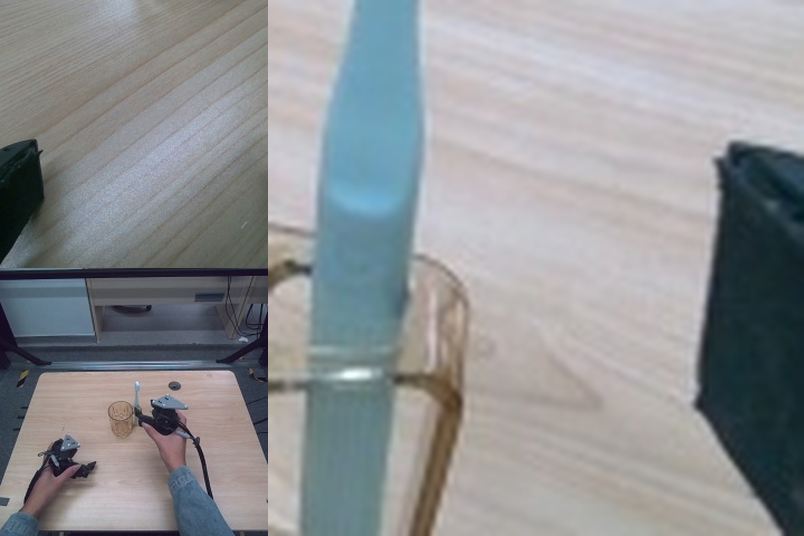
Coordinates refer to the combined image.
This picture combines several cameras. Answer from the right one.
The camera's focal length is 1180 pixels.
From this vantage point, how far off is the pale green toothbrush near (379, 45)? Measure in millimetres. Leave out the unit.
131

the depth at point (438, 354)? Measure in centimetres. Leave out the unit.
14.9

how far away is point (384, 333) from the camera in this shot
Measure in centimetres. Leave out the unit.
14.8

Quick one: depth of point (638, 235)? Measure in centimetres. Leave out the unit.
29.4

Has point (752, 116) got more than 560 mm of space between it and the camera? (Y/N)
N

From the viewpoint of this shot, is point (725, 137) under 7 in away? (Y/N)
N

